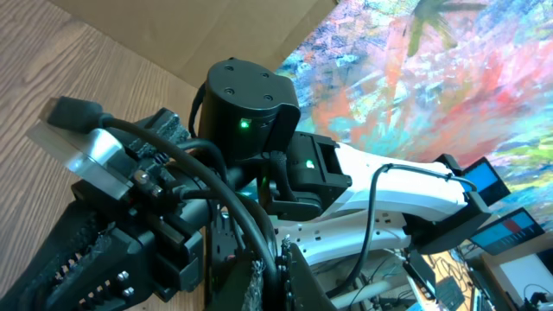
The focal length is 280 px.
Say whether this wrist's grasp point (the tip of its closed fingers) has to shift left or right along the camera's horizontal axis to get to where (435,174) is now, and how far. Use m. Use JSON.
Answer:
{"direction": "right", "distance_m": 0.193}

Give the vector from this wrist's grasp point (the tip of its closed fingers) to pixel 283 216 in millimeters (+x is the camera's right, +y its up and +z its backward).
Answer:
(7, -22, -162)

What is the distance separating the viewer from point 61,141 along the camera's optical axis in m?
0.130

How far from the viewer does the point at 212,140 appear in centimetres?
20.8

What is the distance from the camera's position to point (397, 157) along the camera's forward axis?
1.339 m

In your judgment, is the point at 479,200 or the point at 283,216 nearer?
the point at 283,216

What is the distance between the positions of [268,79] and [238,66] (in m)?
0.024

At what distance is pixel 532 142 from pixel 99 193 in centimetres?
190.2

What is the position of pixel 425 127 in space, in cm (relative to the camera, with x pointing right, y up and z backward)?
(63.8, 12.4, -120.3)

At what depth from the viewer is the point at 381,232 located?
0.398m

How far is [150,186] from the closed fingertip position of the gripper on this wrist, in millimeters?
94

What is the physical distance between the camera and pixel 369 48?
87.0 cm

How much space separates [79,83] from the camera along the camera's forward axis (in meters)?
0.554

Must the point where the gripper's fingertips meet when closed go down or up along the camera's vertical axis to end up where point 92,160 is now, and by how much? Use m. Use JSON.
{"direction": "up", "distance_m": 0.032}

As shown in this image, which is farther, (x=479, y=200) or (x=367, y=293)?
(x=367, y=293)

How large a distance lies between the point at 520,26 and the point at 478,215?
2.978 feet

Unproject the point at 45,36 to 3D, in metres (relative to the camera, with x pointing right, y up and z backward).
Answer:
(-0.465, 0.239, -0.556)

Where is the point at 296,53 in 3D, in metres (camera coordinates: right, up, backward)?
(0.058, 0.309, -0.841)

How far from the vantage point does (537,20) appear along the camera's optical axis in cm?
88.0

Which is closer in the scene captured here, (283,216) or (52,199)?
(283,216)

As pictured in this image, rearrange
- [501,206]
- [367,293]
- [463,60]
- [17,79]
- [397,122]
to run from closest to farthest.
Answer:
[17,79] < [463,60] < [397,122] < [367,293] < [501,206]

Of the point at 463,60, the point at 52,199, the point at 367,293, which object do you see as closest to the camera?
the point at 52,199

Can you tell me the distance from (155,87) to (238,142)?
1.979ft

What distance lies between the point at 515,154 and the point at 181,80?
1.715 m

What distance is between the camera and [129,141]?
0.137m

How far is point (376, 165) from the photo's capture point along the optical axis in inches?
12.05

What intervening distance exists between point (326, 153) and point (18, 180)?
0.429 meters
